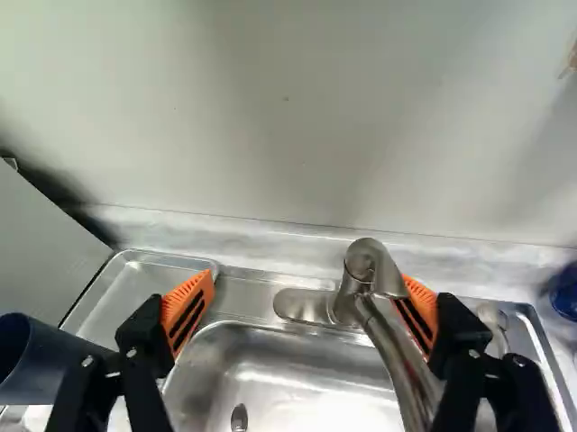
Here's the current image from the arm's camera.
Could you estimate how far the faucet located at (x=388, y=338) is from the camera? Reply in plain English. From the viewpoint of this photo, the faucet located at (x=388, y=338) is 7.2 inches away.
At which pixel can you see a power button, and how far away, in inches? I can't find the power button in this picture.
